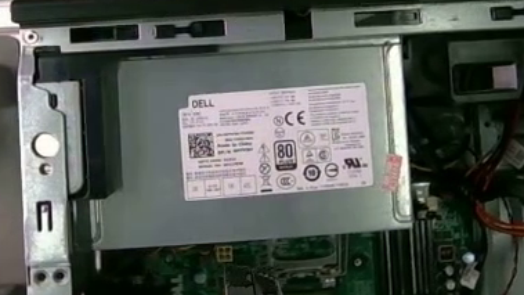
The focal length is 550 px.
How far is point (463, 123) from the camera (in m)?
0.37
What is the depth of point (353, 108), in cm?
22.4
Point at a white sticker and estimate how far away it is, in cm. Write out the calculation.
Pixel: (279, 140)
Opposite edges: (182, 149), (368, 134)
Size in the image = √((368 - 182)² + (149 - 134)²) = 187 px
Actual size ≈ 7.6 cm
Distance = focal length × actual size / size in the image = 550 × 7.6 / 187 = 22.4 cm
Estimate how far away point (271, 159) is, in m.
0.22
